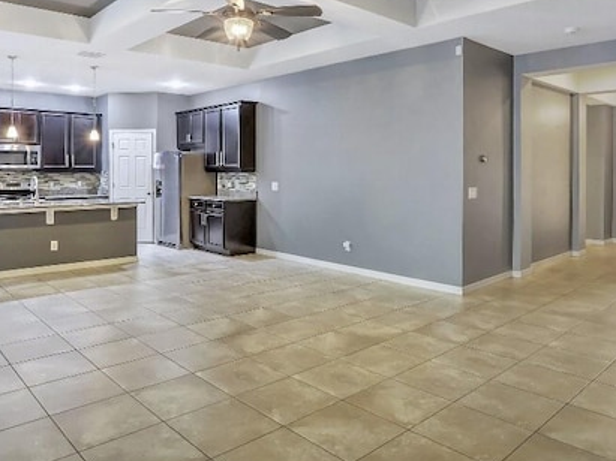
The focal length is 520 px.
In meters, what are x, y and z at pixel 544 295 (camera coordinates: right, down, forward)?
(2.47, 0.67, 5.67)

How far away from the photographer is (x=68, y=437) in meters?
2.55

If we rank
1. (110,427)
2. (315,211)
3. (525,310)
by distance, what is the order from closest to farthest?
(110,427) → (525,310) → (315,211)

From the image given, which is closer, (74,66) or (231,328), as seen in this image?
(231,328)

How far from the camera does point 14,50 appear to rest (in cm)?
566

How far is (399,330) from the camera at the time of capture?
4381 millimetres

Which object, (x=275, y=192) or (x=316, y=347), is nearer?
(x=316, y=347)

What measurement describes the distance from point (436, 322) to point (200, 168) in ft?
17.5

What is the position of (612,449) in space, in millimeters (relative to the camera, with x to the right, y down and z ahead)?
(1432, 1033, 2618)

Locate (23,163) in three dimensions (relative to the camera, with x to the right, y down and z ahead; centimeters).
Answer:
(-485, -113, 852)

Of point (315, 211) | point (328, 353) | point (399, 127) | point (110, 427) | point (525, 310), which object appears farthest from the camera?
point (315, 211)

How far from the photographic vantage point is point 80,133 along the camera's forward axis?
29.8ft

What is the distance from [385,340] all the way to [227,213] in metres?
4.31

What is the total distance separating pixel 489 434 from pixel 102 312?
3.47 metres

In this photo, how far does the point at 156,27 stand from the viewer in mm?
4892

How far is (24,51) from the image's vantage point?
5.75m

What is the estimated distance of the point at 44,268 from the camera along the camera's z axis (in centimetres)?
645

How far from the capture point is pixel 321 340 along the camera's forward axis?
408 centimetres

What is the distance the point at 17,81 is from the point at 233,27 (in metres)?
5.69

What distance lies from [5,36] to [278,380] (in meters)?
4.56

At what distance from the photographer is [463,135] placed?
5583 mm

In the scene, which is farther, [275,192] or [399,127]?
[275,192]

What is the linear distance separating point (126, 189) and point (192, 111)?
74.7 inches
